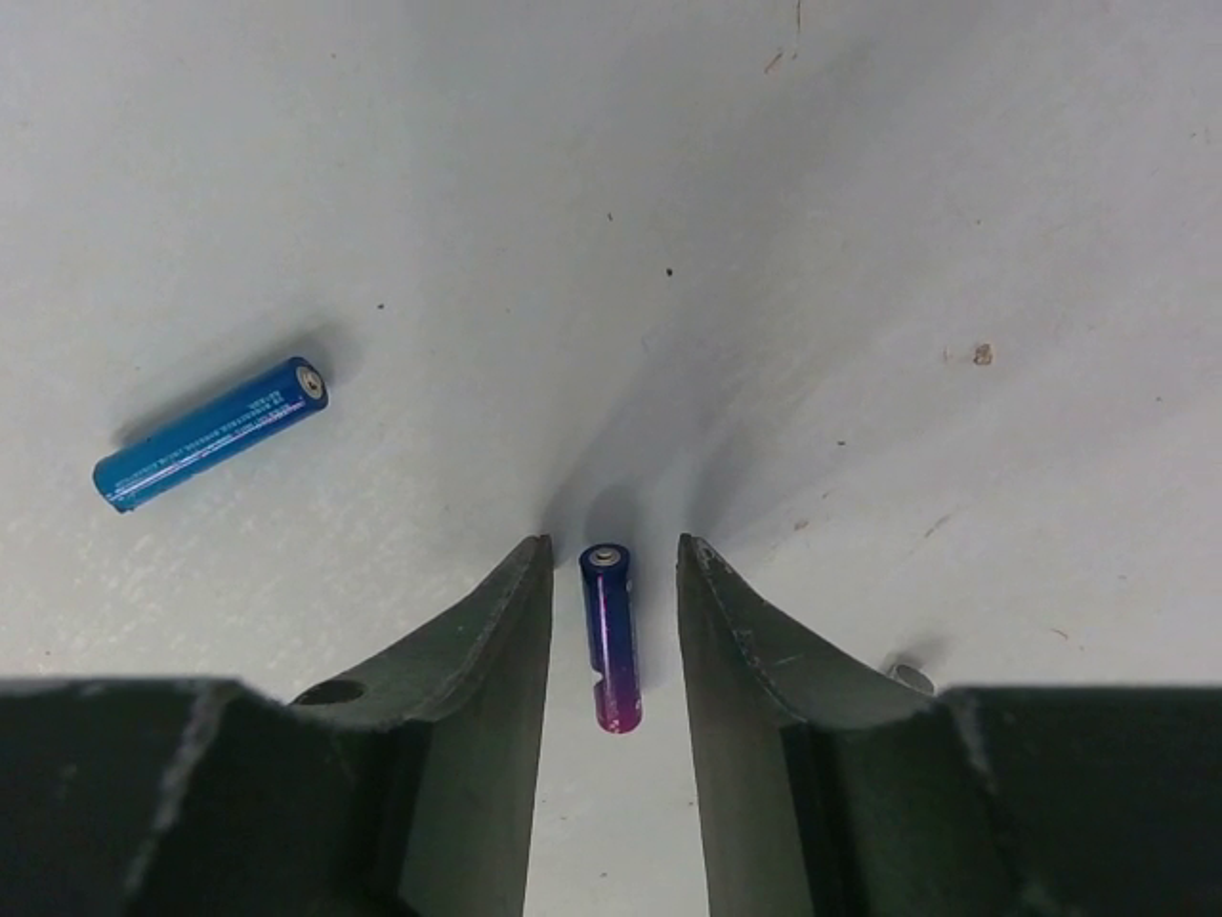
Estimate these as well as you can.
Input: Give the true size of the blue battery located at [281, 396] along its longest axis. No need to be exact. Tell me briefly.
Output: The estimate for the length of the blue battery located at [281, 396] is 5 cm.
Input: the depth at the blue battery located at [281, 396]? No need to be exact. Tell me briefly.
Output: The blue battery located at [281, 396] is at a depth of 13 cm.
